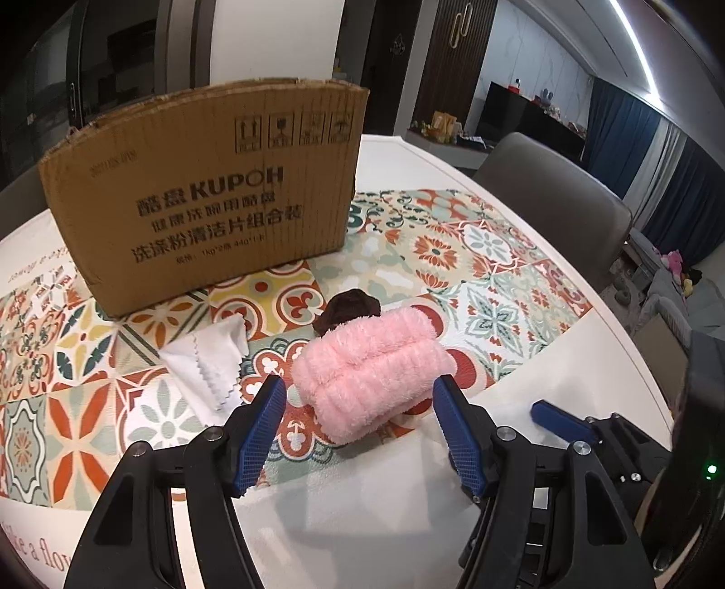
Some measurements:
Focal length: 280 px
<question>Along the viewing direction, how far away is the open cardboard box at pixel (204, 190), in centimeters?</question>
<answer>15 cm or so.</answer>
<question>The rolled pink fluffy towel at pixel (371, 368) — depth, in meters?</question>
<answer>I'd estimate 0.14 m.</answer>
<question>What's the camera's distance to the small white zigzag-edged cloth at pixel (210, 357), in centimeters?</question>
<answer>Roughly 15 cm.</answer>
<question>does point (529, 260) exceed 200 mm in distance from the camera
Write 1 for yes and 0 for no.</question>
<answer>1</answer>
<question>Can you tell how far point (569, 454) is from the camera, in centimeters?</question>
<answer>About 6 cm.</answer>
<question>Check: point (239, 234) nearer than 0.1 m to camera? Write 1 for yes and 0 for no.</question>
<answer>0</answer>
